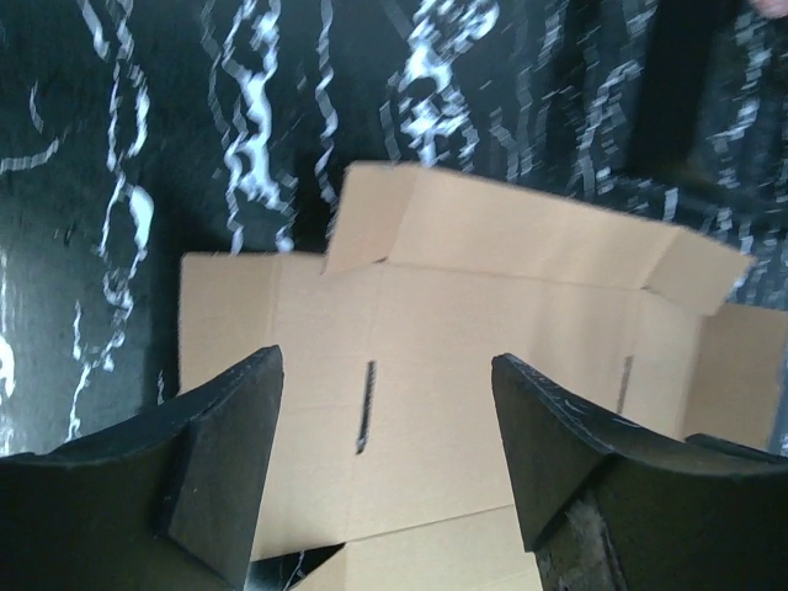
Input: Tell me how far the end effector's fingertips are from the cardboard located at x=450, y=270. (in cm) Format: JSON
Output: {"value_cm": 16.8}
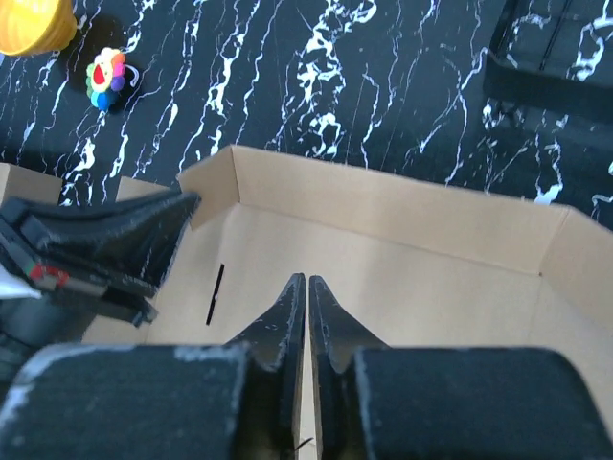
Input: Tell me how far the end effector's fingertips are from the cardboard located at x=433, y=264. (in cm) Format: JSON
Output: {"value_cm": 12.0}
